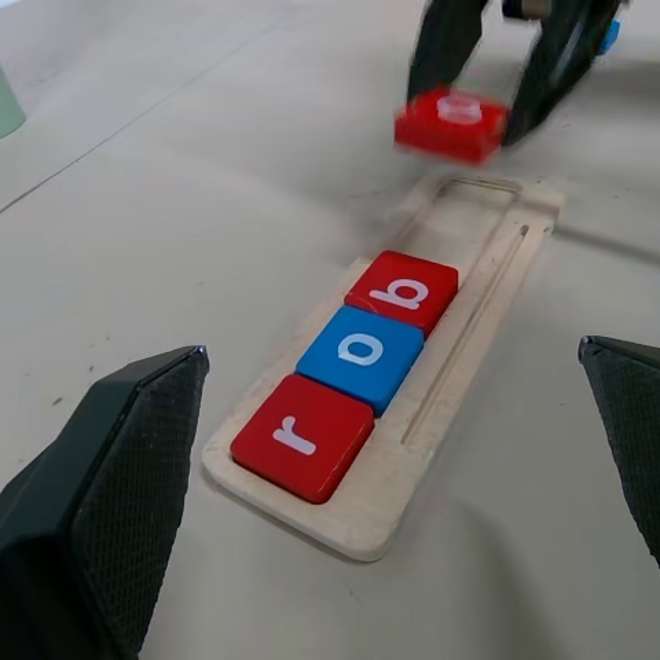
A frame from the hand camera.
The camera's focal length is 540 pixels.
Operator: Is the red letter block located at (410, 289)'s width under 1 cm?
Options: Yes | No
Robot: No
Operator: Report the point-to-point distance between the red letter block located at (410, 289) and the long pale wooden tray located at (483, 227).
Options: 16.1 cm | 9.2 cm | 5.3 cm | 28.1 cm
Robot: 5.3 cm
